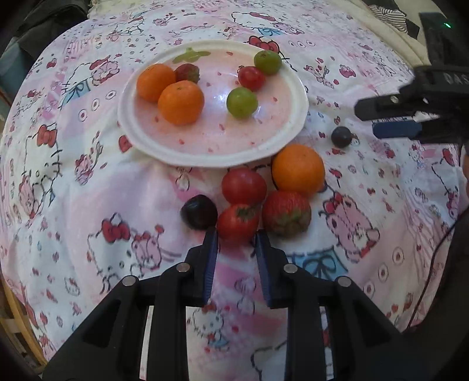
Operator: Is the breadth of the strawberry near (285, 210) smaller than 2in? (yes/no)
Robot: Yes.
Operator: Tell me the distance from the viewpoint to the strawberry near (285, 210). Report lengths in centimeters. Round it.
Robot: About 11cm.
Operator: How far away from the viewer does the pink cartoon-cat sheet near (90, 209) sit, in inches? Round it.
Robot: About 4in.
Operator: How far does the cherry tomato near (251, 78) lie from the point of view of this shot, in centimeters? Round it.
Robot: About 17cm.
